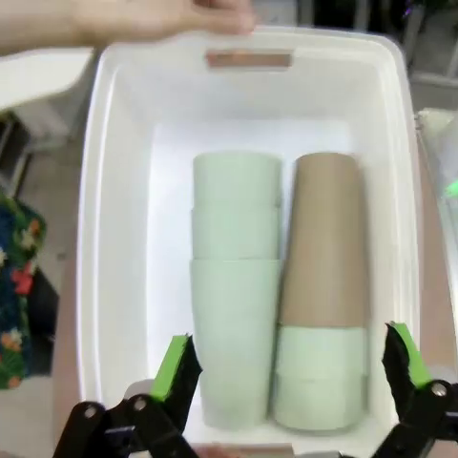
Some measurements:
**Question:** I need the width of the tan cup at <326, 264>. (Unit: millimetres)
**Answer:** Looks like 69 mm.

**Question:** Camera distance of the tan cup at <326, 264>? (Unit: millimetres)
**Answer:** The camera is 278 mm from the tan cup at <326, 264>.

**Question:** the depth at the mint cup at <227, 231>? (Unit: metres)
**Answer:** The camera is 0.270 m from the mint cup at <227, 231>.

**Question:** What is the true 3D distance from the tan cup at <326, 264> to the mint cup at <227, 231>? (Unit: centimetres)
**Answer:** It's about 8.5 cm.

